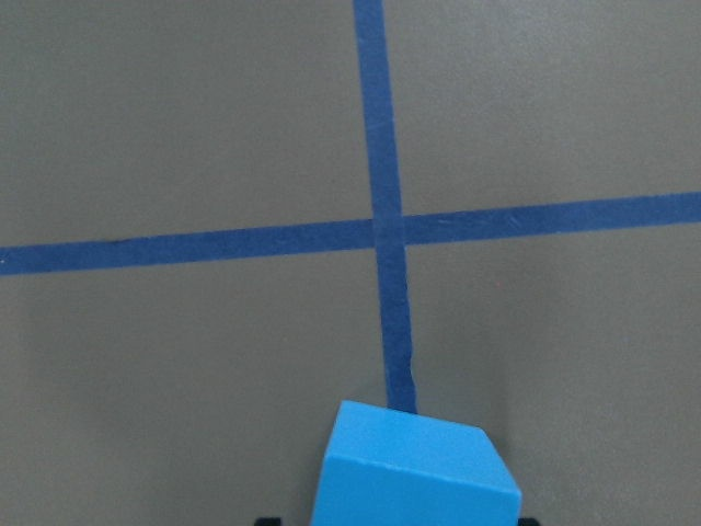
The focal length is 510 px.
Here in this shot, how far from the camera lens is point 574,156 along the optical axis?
16.8 cm

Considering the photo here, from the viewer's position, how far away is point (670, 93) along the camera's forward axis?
167 mm

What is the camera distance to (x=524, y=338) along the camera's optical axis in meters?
0.169

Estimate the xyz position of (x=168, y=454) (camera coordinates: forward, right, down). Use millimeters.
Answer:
(176, -64, 67)

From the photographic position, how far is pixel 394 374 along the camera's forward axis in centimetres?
17.1

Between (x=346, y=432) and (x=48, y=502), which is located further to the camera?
(x=48, y=502)

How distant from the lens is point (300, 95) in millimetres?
174

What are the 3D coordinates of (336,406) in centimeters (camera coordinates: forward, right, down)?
(17.2, -0.5, 4.9)

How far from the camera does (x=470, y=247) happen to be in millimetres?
170

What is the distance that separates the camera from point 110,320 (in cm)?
17.7

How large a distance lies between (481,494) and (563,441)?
6.2 cm

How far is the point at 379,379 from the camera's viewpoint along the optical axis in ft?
0.563

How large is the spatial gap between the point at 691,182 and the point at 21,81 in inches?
9.21

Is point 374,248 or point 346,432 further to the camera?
point 374,248

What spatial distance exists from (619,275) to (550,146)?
0.049 meters

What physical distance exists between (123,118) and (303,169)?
0.067m

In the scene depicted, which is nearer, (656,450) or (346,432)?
(346,432)

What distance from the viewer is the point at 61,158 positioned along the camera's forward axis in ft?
0.587

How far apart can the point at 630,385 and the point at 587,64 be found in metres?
0.108

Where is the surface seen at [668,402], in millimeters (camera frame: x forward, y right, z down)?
(166, 105, 47)
